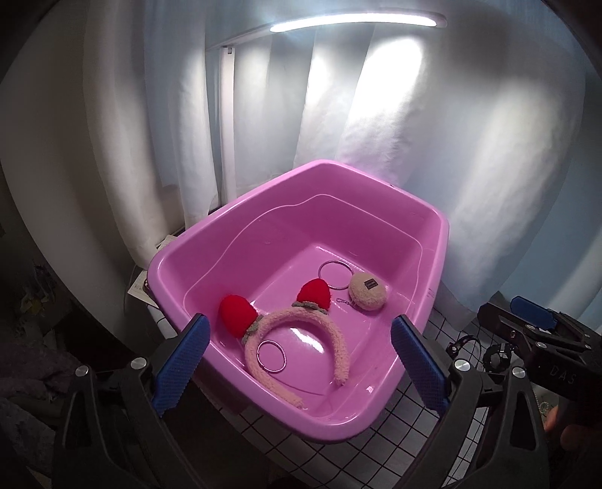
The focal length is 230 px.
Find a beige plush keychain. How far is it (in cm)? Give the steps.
Position in the image: (367, 292)
Endpoints: (358, 307), (376, 277)
Span in pixels = sqrt((376 - 358)^2 + (307 - 277)^2) = 35 px
Actual span: about 6.2 cm
Distance = focal length * actual span / span in pixels = 230 * 6.2 / 35 = 40.7 cm
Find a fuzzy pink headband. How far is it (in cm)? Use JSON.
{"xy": [301, 316], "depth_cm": 35.0}
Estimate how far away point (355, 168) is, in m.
0.381
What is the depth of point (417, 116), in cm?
26.6
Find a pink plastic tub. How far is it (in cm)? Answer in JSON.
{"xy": [436, 240], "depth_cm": 27.7}
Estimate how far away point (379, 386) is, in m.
0.141
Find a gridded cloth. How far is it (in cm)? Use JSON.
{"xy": [401, 412], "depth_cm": 27.1}
